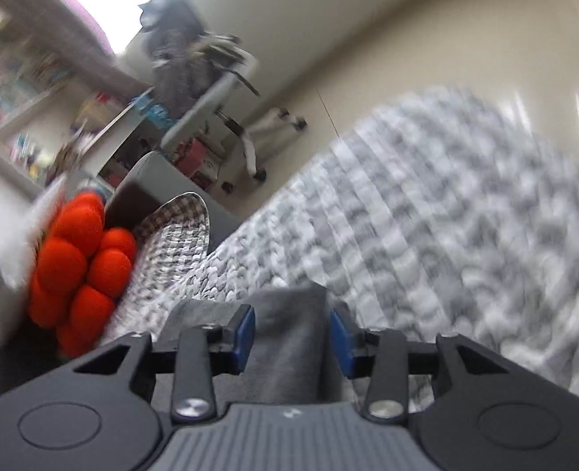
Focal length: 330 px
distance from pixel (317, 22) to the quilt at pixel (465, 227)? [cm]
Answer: 210.3 cm.
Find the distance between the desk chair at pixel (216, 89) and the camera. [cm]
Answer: 134.3 cm.
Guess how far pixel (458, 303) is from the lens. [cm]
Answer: 16.4 cm.
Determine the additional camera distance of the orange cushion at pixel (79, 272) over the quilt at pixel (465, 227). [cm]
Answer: 45.1 cm.
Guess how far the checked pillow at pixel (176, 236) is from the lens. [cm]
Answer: 75.7 cm.
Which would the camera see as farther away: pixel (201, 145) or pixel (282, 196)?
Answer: Pixel (201, 145).
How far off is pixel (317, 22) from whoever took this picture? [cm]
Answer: 179.7 cm.
